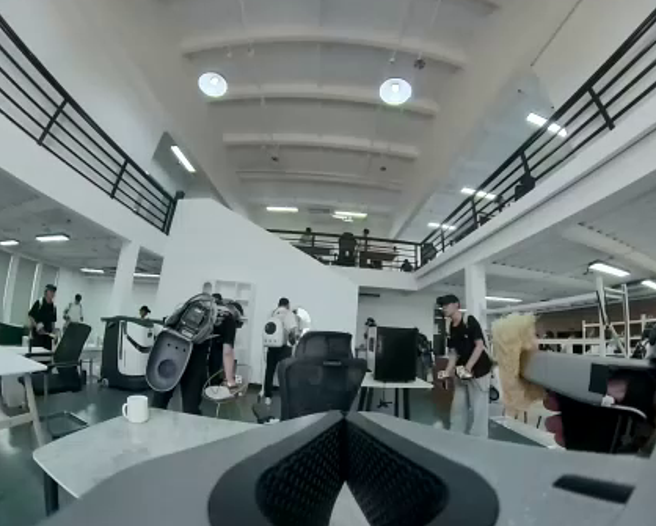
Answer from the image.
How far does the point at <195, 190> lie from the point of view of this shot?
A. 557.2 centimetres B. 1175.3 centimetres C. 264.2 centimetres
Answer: A. 557.2 centimetres
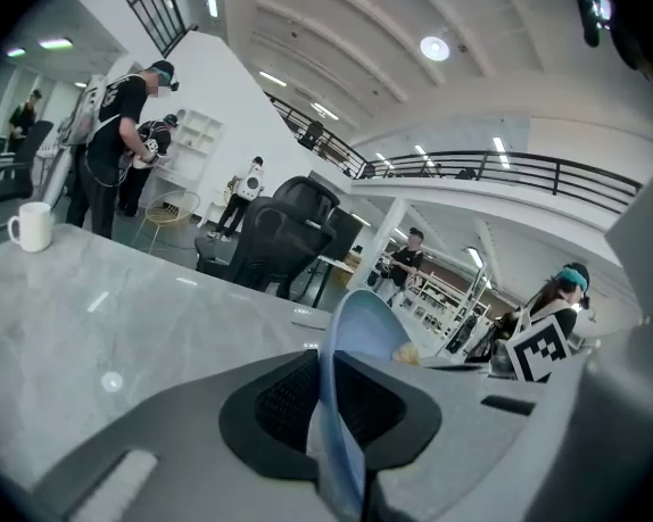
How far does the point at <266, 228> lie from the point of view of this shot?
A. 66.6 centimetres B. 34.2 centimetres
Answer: A. 66.6 centimetres
